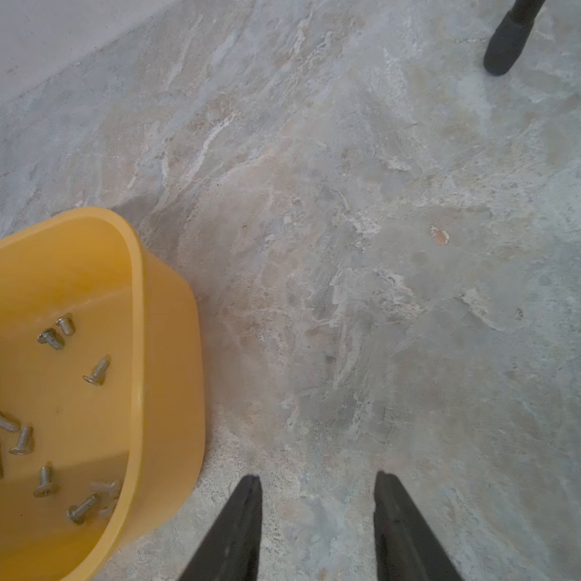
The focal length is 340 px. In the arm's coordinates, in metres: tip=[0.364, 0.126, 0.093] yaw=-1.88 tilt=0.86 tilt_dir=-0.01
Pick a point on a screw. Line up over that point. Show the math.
Screw: pixel (76, 512)
Going straight down, the gripper lands at: (372, 463)
Offset right in the picture: about -0.173 m
Offset up in the picture: about -0.030 m
Picture right, in the arm's axes = (cos(yaw), sin(yaw)) = (cos(-1.88), sin(-1.88)) = (-0.304, -0.953)
Picture up, in the arm's axes = (-sin(yaw), cos(yaw)) = (0.953, -0.304)
Move = offset right * picture right + offset up * picture up = -0.173 * (-0.304, -0.953) + (-0.030) * (0.953, -0.304) = (0.024, 0.174) m
New position = tip + move = (0.364, 0.126) + (0.024, 0.174) = (0.388, 0.300) m
Distance to move = sqrt(0.024^2 + 0.174^2) = 0.176 m
Lined up before the move (within 0.02 m)? 0.176 >= 0.02, so no
